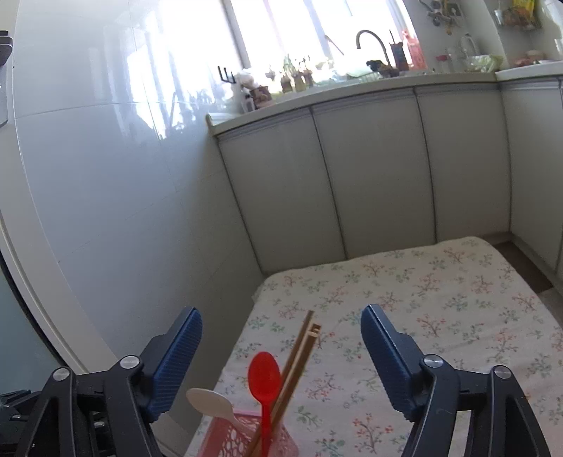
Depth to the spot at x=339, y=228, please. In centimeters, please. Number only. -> 100.6
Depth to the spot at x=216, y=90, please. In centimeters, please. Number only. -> 101.4
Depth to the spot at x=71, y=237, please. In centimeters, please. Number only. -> 37.4
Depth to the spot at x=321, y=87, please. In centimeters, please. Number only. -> 126.8
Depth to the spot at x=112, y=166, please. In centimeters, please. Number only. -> 48.8
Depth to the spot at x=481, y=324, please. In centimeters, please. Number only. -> 31.6
